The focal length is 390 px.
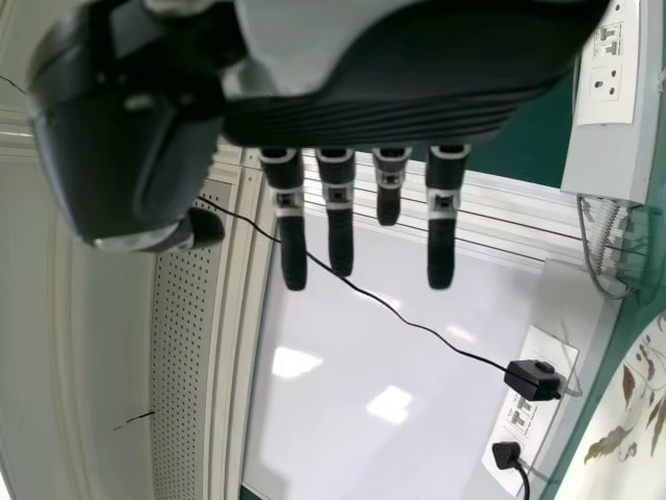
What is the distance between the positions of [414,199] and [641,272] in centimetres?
33.4

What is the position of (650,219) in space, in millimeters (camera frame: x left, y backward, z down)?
(-339, -375, -36)

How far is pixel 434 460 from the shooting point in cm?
57.6

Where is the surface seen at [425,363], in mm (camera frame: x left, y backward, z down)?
(-108, -586, 175)

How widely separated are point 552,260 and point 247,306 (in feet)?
1.737

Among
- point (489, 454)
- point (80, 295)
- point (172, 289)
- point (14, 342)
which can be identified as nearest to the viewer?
point (489, 454)

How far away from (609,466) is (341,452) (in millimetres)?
532

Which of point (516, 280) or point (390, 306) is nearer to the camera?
point (516, 280)

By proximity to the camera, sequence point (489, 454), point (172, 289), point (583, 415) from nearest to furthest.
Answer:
point (583, 415) → point (489, 454) → point (172, 289)

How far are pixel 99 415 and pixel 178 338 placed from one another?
291 millimetres

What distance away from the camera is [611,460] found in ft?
0.707

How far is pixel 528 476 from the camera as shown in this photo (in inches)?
16.67

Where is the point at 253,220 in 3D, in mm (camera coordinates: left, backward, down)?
(186, -695, -54)

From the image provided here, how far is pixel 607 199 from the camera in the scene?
415mm

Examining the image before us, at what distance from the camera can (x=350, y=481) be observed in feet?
2.138

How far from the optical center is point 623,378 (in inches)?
9.42

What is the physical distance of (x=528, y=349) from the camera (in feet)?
1.555

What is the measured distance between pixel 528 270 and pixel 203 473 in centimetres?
83.5

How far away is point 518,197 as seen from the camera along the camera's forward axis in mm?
515

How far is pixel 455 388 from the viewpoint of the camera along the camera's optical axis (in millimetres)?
563

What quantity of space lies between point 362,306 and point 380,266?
73 mm

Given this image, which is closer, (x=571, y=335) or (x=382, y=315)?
(x=571, y=335)

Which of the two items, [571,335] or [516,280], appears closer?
[571,335]
